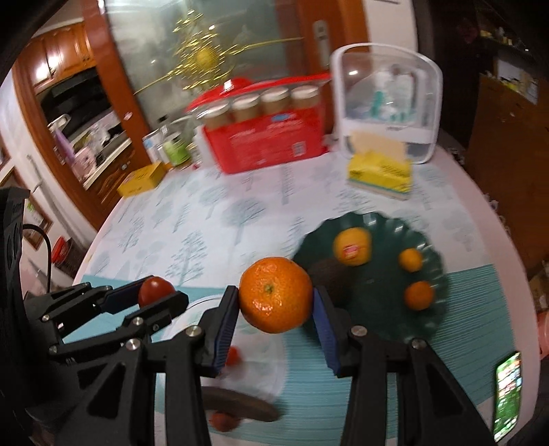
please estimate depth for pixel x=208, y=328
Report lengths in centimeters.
Approx. 8 centimeters.
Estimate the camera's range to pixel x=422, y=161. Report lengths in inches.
Approx. 16 inches.
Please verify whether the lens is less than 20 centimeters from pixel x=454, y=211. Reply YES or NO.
NO.
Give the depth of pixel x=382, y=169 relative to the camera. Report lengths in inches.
Approx. 14 inches.
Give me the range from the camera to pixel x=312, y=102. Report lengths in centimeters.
Approx. 39 centimeters.
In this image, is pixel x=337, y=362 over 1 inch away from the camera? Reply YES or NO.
YES.
